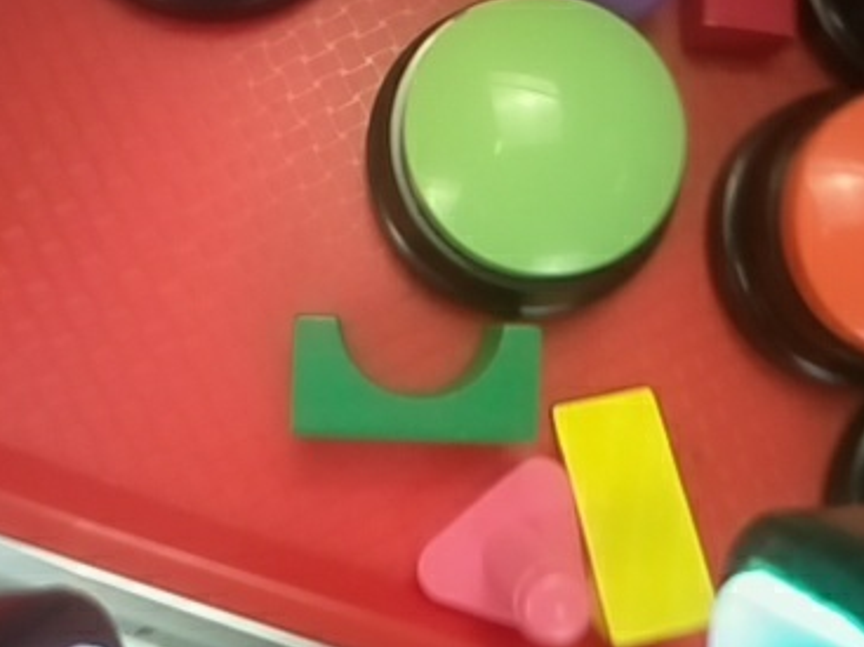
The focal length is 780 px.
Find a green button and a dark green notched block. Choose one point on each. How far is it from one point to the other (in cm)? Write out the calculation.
Green button: pixel (545, 130), depth ≈ 18.7 cm
Dark green notched block: pixel (490, 408), depth ≈ 19.0 cm
Offset in the image plane ≈ 6.8 cm
Depth offset = 19.0 - 18.7 = 0.3 cm
Total distance = √(offset in the image plane² + depth offset²) = √(6.8² + 0.3²) = 6.8 cm
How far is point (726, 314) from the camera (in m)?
0.226
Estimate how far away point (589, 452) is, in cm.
21.2
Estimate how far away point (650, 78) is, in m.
0.191
